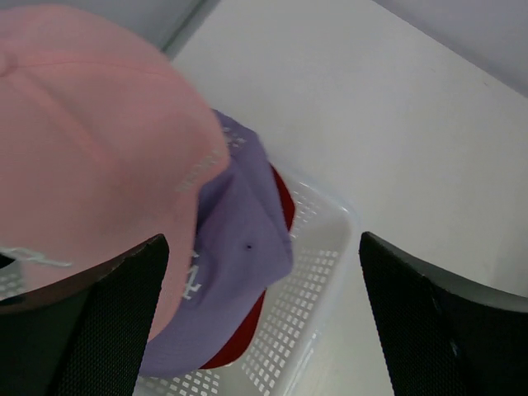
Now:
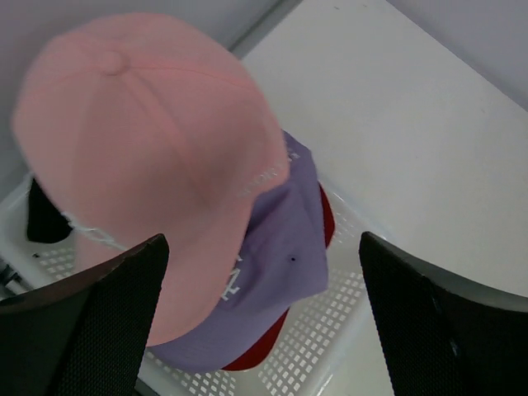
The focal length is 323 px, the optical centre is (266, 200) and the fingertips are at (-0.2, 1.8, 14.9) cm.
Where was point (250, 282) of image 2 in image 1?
[209, 277]
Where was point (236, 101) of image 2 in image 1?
[152, 89]
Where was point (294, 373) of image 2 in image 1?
[274, 360]
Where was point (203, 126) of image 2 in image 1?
[116, 121]
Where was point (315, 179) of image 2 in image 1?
[266, 161]
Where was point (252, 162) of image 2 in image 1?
[185, 153]
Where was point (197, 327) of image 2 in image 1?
[162, 332]
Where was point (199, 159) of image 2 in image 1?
[118, 157]
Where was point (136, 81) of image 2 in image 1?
[26, 80]
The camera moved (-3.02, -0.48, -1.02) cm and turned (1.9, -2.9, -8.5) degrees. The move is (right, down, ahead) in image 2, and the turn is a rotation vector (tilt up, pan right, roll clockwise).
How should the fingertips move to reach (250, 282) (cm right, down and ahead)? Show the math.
In image 1: (209, 277)
Lens distortion: small
Without the rotation = (209, 277) rotated by (-1.9, 2.9, 8.5) degrees = (214, 280)
Disparity in x = 214 - 250 = -36 px
Pixels from centre = 214 - 266 = -52 px
Depth = (focal length × move right - pixels from centre × move ahead) / disparity = (323 × (-3.02) - (-52) × (-1.02)) / (-36) = (-975.46 - 53.04) / (-36) = -1028.5 / (-36) = 28.6 cm
Right of the camera = (x - centre x) × depth / focal length = (250 - 266) × 28.6 / 323 = -1.4 cm
Down from the camera = (y - centre y) × depth / focal length = (282 - 200) × 28.6 / 323 = 7.3 cm
Offset = (right, down, depth) - fingertips = (-1.4, 7.3, 28.6) - (-0.2, 1.8, 14.9) = (-1.2, 5.5, 13.7) cm
Would the fingertips close on that exact spot? no
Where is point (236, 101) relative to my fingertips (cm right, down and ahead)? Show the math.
In image 1: (152, 89)
Lens distortion: small
Without the rotation = (152, 89) rotated by (-1.9, 2.9, 8.5) degrees = (187, 88)
Disparity in x = 187 - 236 = -49 px
Pixels from centre = 187 - 266 = -79 px
Depth = (focal length × move right - pixels from centre × move ahead) / disparity = (323 × (-3.02) - (-79) × (-1.02)) / (-49) = (-975.46 - 80.58) / (-49) = -1056.04 / (-49) = 21.6 cm
Right of the camera = (x - centre x) × depth / focal length = (236 - 266) × 21.6 / 323 = -2.0 cm
Down from the camera = (y - centre y) × depth / focal length = (101 - 200) × 21.6 / 323 = -6.6 cm
Offset = (right, down, depth) - fingertips = (-2.0, -6.6, 21.6) - (-0.2, 1.8, 14.9) = (-1.8, -8.4, 6.7) cm
Would the fingertips close on that exact spot? no
